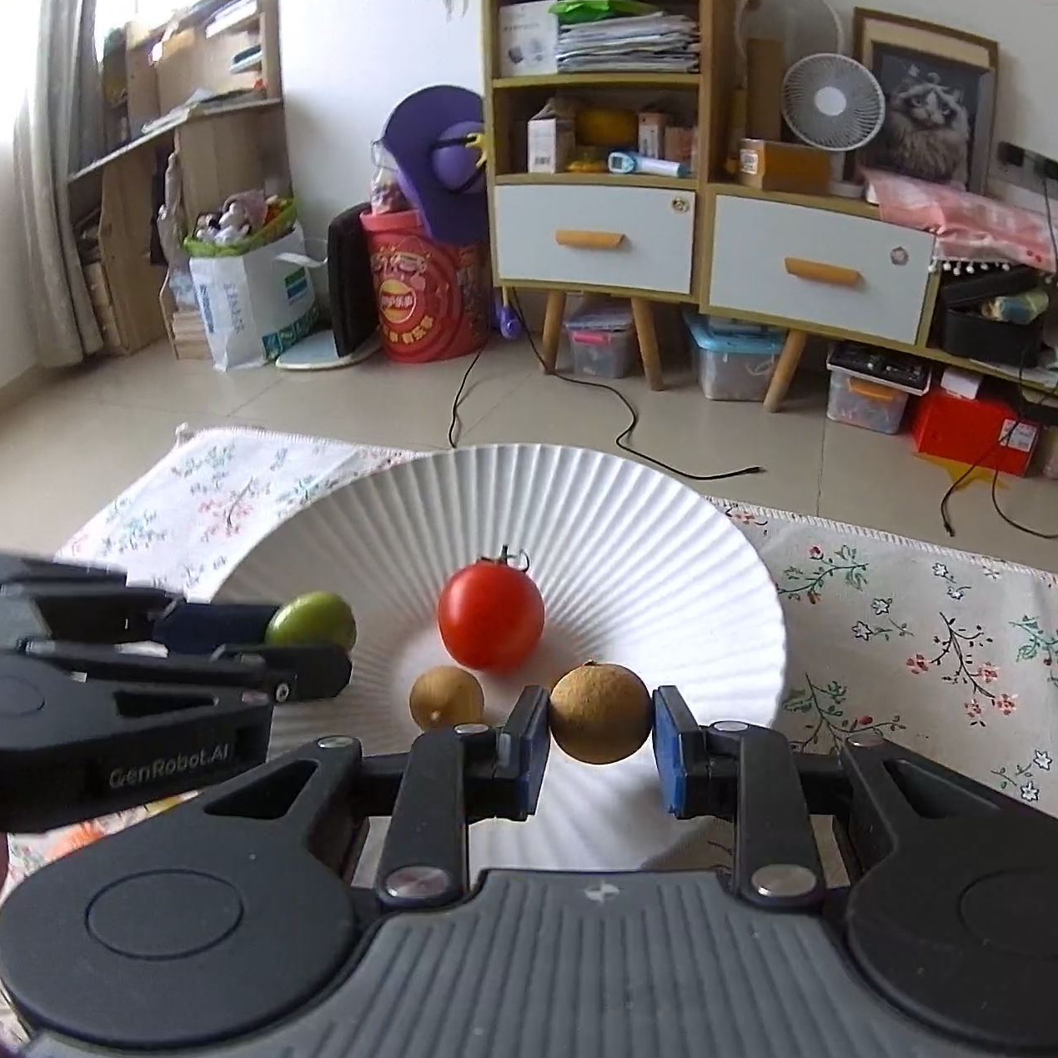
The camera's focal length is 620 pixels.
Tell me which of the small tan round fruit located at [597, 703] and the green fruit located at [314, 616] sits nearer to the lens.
The small tan round fruit.
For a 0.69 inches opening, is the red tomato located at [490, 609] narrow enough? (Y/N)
N.
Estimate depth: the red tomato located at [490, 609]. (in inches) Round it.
Approx. 8 inches.
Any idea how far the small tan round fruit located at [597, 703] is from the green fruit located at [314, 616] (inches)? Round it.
Approx. 4 inches.
